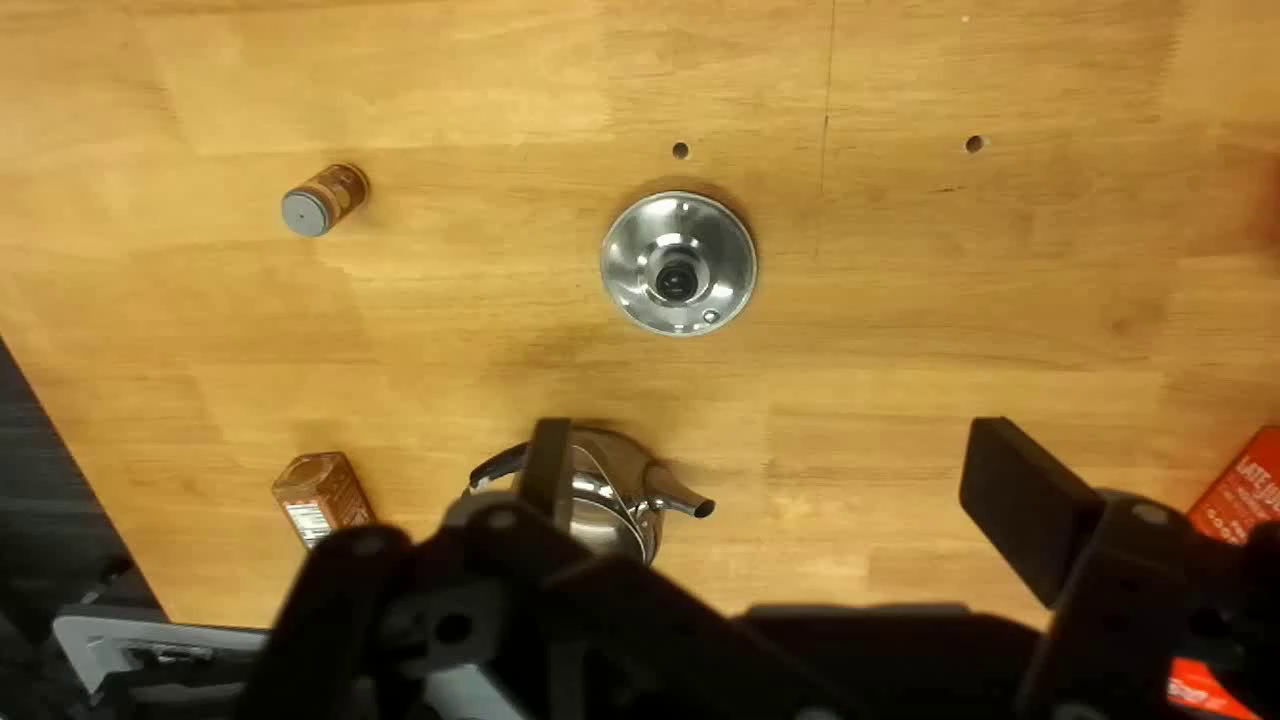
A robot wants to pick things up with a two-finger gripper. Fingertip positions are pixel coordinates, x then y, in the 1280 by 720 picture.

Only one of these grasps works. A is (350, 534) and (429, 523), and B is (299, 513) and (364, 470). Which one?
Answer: B

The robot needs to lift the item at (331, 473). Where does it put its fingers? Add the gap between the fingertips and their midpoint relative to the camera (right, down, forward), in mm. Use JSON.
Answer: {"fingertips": [[273, 461], [372, 518]], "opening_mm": 87, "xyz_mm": [-251, 100, 578]}

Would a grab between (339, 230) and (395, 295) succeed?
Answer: No

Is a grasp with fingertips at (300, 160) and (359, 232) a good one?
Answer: Yes

